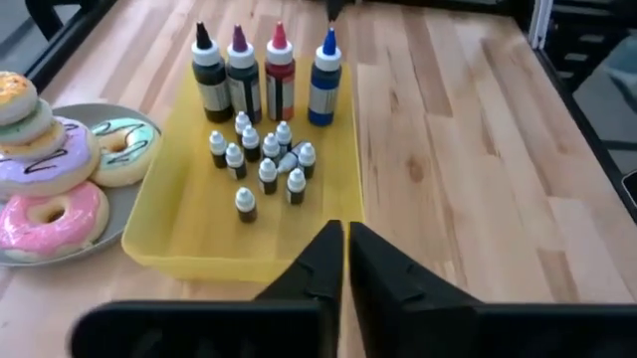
From which side should air be blown at the round plate seen at (92, 113) to move it toward the photo's middle, left or right?
(a) right (b) left
Answer:
b
If someone blew on the translucent yellow rectangular plastic tray seen at (189, 239) from the side facing away from the middle of the photo, which way would it drift in the image, right or left?
(a) left (b) right
Answer:
b
If the camera pans left, does the translucent yellow rectangular plastic tray seen at (189, 239) leave the frame later or earlier than whatever is at the centre right now?
(a) earlier (b) later
Answer:
b
If the round plate seen at (92, 113) were pushed directly toward the centre of the photo, which way would it move in the image, right or left?
(a) right (b) left
Answer:
a
